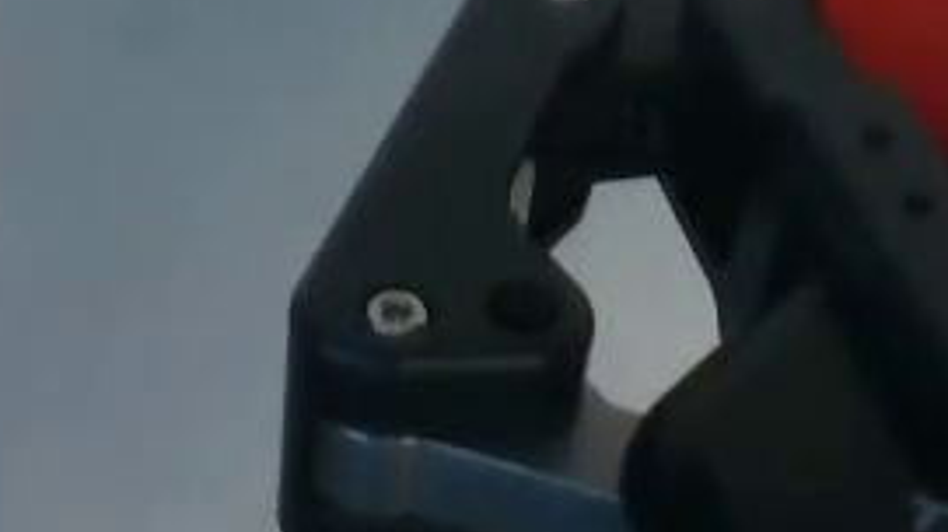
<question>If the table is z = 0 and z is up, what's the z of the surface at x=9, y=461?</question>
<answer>0 mm</answer>
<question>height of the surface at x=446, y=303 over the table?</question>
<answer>161 mm</answer>
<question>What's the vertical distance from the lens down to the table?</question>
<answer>278 mm</answer>
